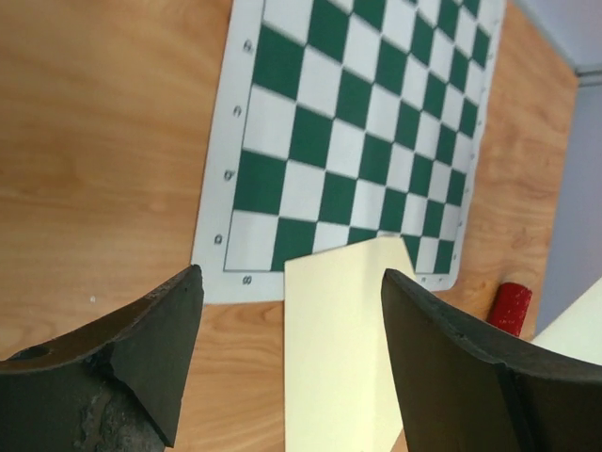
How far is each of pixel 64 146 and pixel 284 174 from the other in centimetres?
13.0

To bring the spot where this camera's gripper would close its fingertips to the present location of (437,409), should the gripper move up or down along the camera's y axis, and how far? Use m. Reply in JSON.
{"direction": "down", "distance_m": 0.023}

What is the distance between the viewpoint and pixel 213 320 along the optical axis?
246 mm

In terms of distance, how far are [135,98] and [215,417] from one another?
0.196 metres

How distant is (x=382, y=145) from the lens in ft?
1.095

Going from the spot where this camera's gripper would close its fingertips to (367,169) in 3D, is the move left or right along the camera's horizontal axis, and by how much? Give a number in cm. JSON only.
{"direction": "right", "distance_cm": 5.6}

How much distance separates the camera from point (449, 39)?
1.256 feet

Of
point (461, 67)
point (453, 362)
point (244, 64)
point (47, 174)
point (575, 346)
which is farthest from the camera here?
point (461, 67)

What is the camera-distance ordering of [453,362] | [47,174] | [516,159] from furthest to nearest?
[516,159] → [47,174] → [453,362]

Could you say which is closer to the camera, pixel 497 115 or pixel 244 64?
pixel 244 64

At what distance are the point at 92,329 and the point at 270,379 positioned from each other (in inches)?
8.55

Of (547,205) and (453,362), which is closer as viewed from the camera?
(453,362)

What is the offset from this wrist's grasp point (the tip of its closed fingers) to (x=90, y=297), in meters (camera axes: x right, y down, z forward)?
(-0.099, 0.016, 0.045)

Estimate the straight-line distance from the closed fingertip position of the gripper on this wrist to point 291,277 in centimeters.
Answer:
13.6

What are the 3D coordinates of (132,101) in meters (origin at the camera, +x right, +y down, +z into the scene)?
(-0.081, -0.060, 0.195)

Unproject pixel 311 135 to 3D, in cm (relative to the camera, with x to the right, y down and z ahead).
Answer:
(0.7, -6.2, 27.8)

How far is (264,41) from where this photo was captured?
0.242 m

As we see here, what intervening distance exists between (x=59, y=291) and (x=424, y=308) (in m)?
0.164

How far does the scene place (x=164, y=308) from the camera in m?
0.103

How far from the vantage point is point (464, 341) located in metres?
0.085

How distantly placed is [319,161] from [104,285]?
15.9 centimetres

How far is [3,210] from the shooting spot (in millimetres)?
166

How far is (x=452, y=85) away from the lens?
0.399 meters

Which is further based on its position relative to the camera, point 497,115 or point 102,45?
point 497,115

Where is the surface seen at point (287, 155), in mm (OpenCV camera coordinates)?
(-9, -46, 267)

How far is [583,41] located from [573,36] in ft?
0.105

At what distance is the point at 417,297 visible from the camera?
4.54 inches
